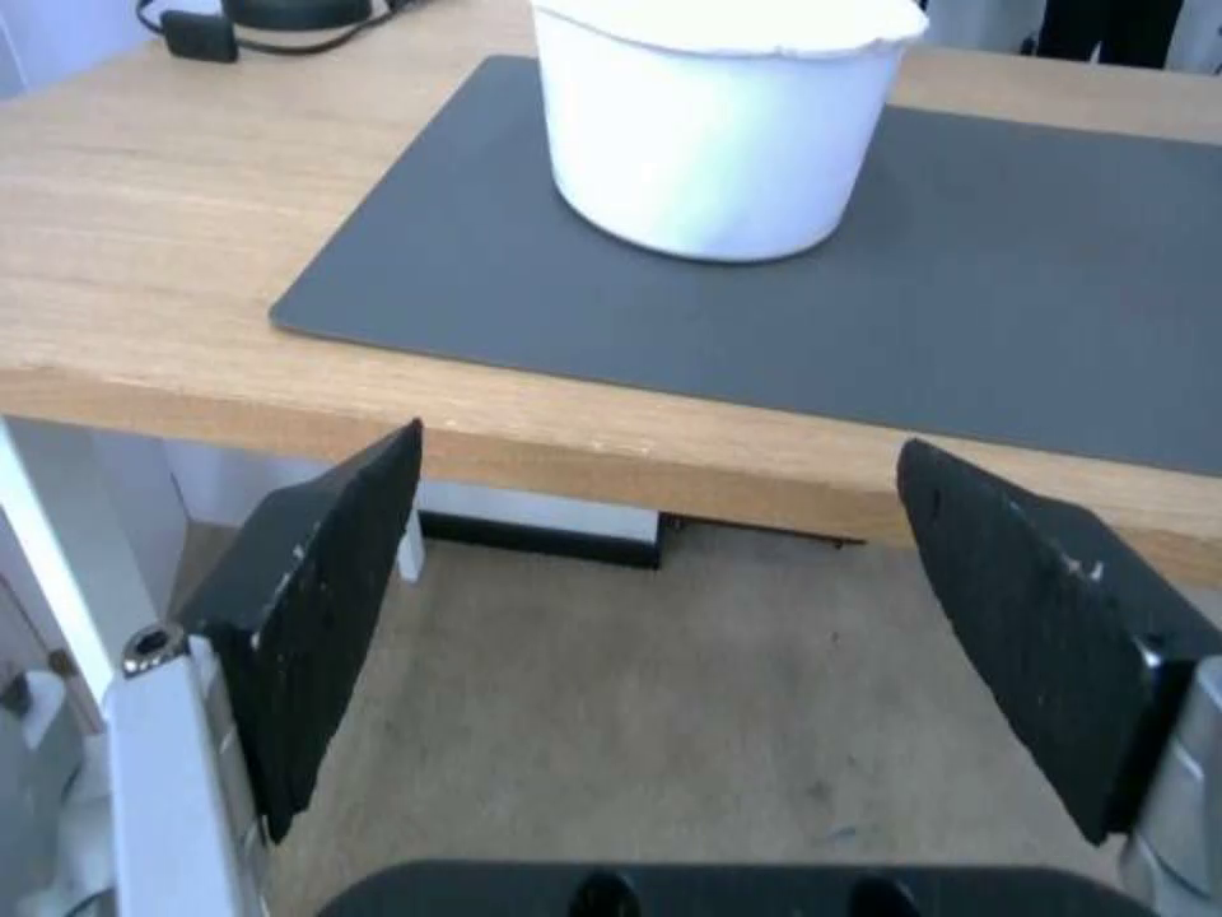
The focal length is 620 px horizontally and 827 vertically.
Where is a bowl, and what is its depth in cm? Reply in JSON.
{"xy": [719, 129], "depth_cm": 29.6}
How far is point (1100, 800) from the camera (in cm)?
8.0
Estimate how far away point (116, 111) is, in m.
0.443
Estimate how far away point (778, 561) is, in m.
1.307
